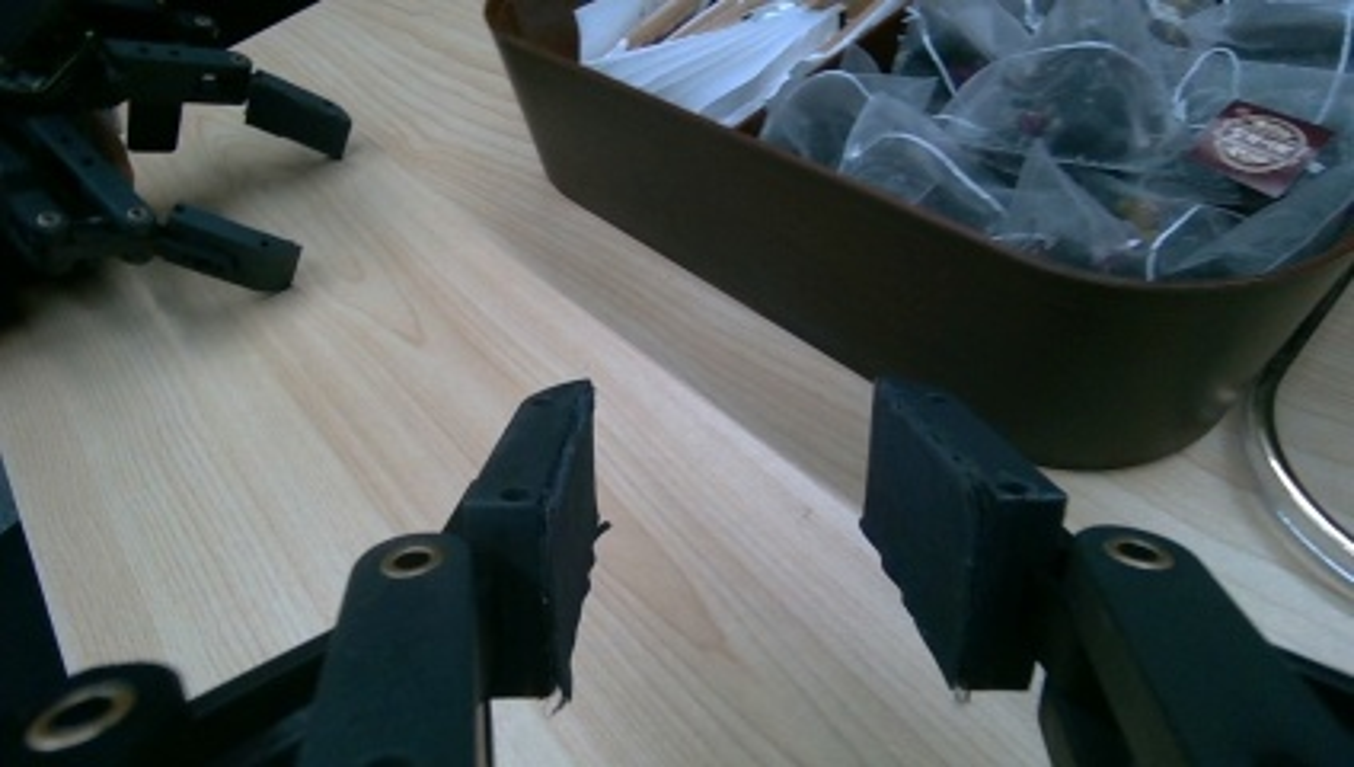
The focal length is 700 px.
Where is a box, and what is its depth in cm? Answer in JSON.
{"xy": [1103, 362], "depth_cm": 13.5}
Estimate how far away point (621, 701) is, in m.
0.153
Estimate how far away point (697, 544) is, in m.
0.172
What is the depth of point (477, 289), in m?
0.245
